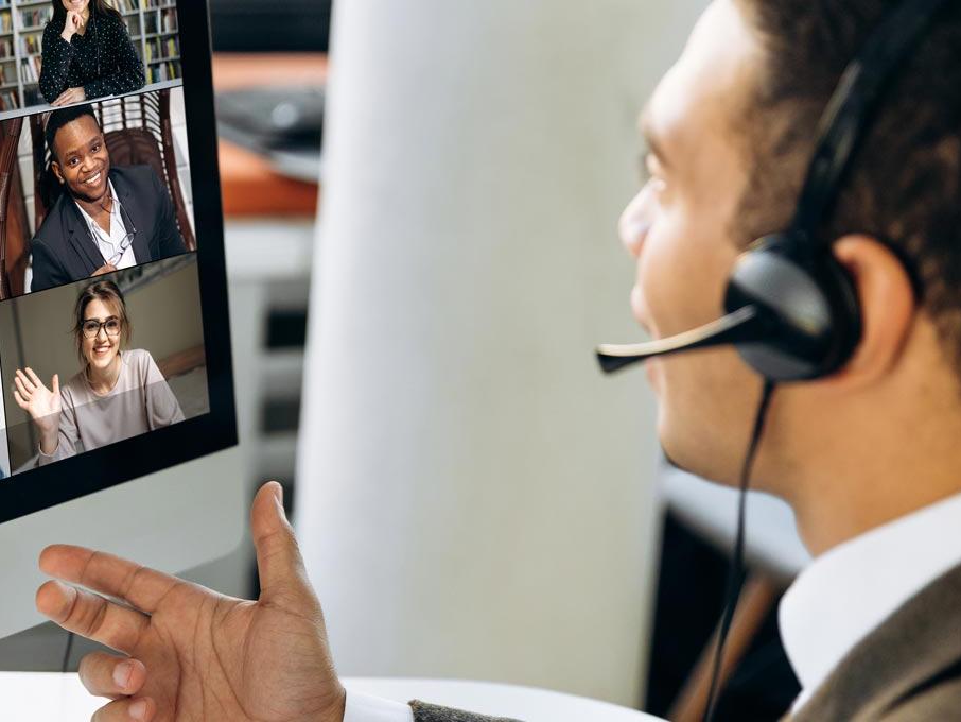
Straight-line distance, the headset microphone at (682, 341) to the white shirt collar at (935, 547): 141 mm.
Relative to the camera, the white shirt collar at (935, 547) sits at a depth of 949 mm.
